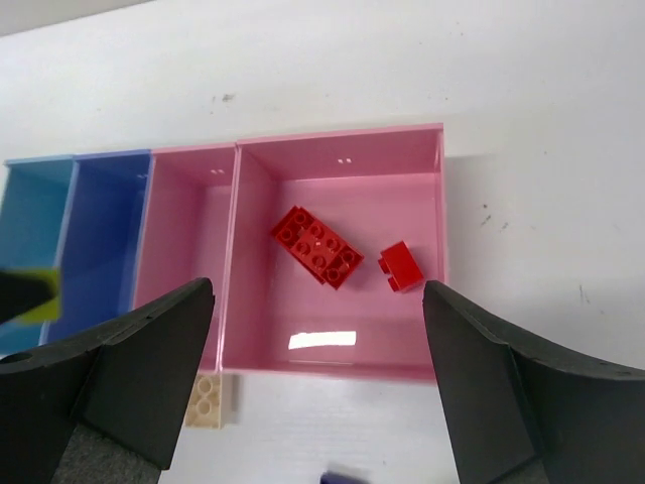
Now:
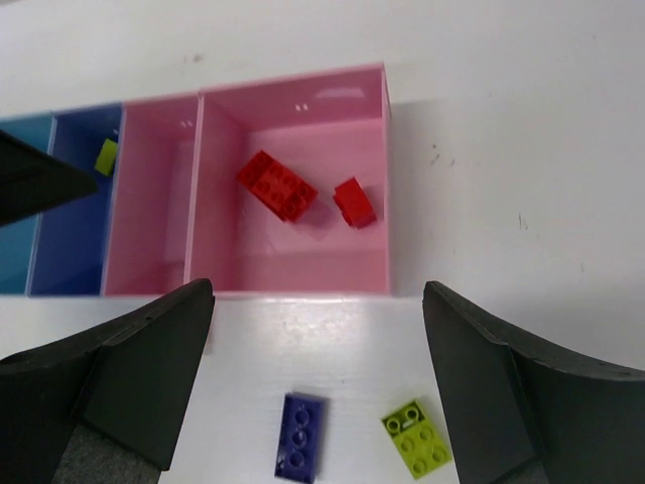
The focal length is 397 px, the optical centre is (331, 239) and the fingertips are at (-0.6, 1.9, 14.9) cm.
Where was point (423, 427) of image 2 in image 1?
out of view
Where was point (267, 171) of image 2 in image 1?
[307, 231]
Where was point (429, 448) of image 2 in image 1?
out of view
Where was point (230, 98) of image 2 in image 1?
[268, 149]
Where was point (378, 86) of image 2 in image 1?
[434, 145]
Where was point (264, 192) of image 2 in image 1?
[304, 254]
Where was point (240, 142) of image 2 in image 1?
[274, 193]
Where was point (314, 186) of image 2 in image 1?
[359, 249]
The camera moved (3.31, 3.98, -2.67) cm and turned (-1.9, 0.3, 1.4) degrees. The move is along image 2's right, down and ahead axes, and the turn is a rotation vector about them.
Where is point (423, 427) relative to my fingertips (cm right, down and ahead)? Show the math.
Match in image 1: out of view, so can't triangulate
Estimated depth: about 28.3 cm
Right of the camera = (x - centre x) * depth / focal length = (423 - 331) * 28.3 / 397 = 6.6 cm
Down from the camera = (y - centre y) * depth / focal length = (427 - 239) * 28.3 / 397 = 13.4 cm
From the fingertips = (right, down, depth) - fingertips = (6.6, 13.4, 28.3) - (-0.6, 1.9, 14.9) = (7.2, 11.5, 13.4) cm
Between the fingers? no
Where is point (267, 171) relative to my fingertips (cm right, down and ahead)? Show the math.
Match in image 1: (307, 231)
Lens distortion: small
Without the rotation = (307, 231) rotated by (1.9, -0.3, -1.4) degrees = (305, 218)
Parallax in y = 218 - 171 = 47 px
Pixels from centre = 218 - 239 = -21 px
Depth = (focal length * move down - pixels from centre * move ahead) / parallax = (397 * 3.98 - (-21) * (-2.67)) / 47 = (1580.06 - 56.07) / 47 = 1523.99 / 47 = 32.4 cm
Right of the camera = (x - centre x) * depth / focal length = (267 - 331) * 32.4 / 397 = -5.2 cm
Down from the camera = (y - centre y) * depth / focal length = (171 - 239) * 32.4 / 397 = -5.5 cm
From the fingertips = (right, down, depth) - fingertips = (-5.2, -5.5, 32.4) - (-0.6, 1.9, 14.9) = (-4.6, -7.4, 17.5) cm
Between the fingers? no
